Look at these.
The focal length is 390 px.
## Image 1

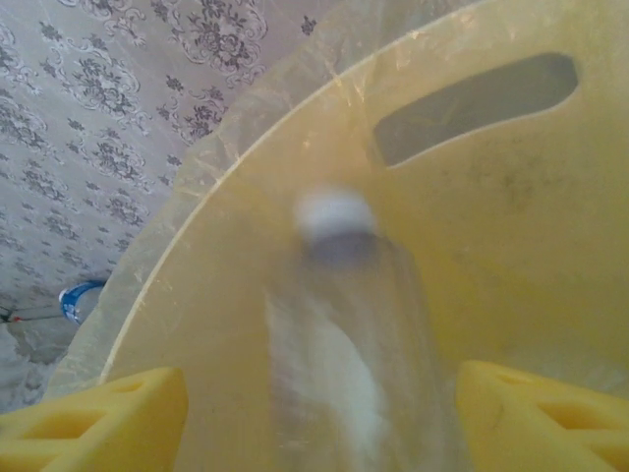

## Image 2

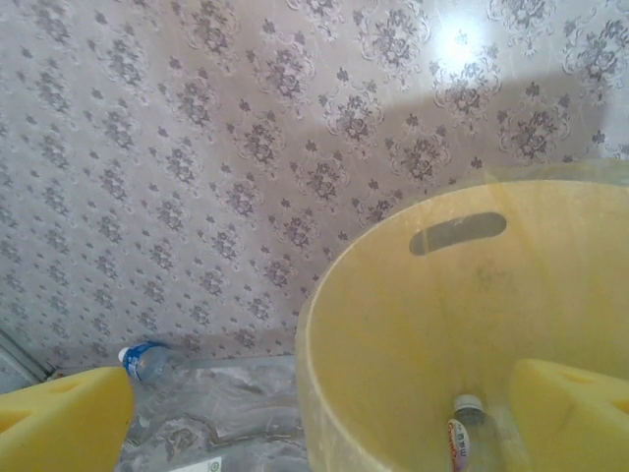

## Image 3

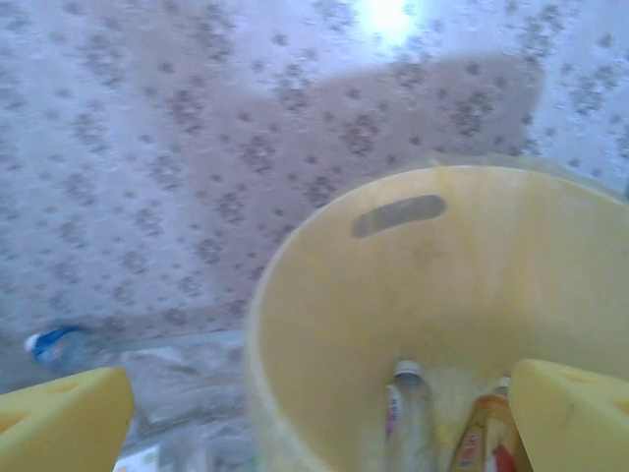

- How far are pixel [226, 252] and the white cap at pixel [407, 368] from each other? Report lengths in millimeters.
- about 282 mm
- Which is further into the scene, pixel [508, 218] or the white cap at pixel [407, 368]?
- the white cap at pixel [407, 368]
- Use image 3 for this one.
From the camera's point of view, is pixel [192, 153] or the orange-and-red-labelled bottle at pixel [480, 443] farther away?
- pixel [192, 153]
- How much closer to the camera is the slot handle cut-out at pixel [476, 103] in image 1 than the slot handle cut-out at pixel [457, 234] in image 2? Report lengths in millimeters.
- 195 mm
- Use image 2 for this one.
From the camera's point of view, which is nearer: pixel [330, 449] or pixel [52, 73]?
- pixel [330, 449]
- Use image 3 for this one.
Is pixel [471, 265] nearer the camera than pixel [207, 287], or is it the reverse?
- pixel [471, 265]
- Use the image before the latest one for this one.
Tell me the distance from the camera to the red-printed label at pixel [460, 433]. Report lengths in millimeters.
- about 411 mm
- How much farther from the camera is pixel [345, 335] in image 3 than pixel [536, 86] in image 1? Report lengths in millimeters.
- 228 mm
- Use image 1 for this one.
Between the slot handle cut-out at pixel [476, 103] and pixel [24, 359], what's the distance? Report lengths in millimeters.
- about 778 mm
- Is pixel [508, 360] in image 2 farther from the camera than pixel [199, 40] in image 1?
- yes
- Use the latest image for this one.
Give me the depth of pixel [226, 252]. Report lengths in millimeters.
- about 534 mm
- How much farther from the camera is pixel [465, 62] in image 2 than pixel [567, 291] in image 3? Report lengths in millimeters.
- 52 mm
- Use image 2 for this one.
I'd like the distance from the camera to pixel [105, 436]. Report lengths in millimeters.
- about 84 mm
